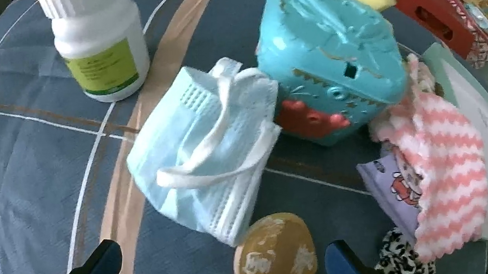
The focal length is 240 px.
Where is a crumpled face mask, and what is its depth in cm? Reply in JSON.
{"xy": [208, 155], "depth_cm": 10.2}
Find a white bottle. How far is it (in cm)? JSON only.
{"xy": [96, 26], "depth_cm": 10.0}
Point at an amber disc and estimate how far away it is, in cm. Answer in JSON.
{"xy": [276, 270], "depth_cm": 11.5}
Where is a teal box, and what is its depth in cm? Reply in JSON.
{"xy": [331, 69], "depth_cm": 8.9}
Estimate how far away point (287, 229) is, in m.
0.122
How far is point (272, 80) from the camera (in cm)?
10.8
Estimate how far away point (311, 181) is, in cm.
15.5
